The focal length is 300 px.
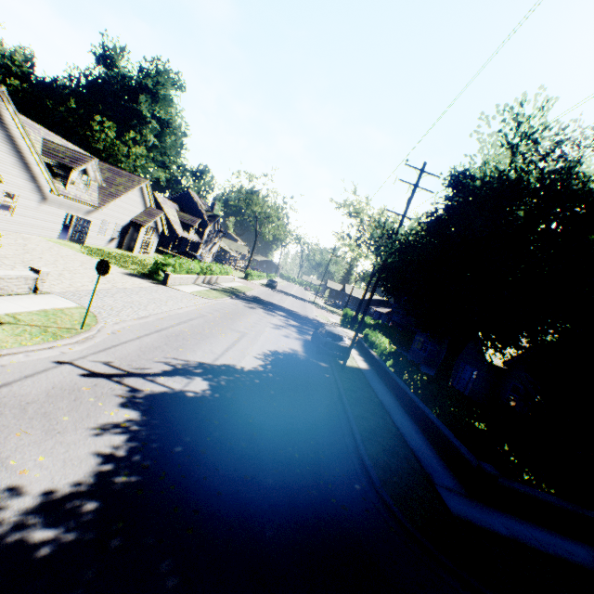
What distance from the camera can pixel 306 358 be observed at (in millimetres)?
16516

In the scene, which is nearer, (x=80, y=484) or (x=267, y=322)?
(x=80, y=484)

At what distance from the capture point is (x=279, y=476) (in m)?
6.27

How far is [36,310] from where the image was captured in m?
9.43

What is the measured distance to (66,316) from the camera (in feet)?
32.1

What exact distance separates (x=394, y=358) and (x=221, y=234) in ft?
168

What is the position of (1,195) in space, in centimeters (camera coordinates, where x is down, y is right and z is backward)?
(-621, -1807, -1816)

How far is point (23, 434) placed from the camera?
4.92 meters

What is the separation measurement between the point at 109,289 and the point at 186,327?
4.99 meters

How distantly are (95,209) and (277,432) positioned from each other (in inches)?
1069

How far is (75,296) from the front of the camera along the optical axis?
12.2 meters

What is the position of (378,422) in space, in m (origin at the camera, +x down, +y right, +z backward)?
(4.66, 3.01, -11.02)

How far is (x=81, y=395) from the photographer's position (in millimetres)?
6398

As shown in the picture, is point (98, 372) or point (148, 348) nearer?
point (98, 372)

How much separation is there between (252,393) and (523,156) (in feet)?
43.5

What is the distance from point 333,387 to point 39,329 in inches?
422

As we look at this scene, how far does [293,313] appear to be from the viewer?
110ft

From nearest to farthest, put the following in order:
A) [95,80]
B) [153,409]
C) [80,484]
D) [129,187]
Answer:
[80,484] < [153,409] < [129,187] < [95,80]

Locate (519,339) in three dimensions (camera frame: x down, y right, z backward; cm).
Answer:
(189, 995, -1330)

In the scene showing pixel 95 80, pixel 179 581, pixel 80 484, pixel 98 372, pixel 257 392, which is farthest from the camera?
pixel 95 80

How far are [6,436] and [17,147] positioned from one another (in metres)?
21.3

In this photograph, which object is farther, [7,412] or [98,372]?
[98,372]

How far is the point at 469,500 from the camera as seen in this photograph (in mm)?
8055
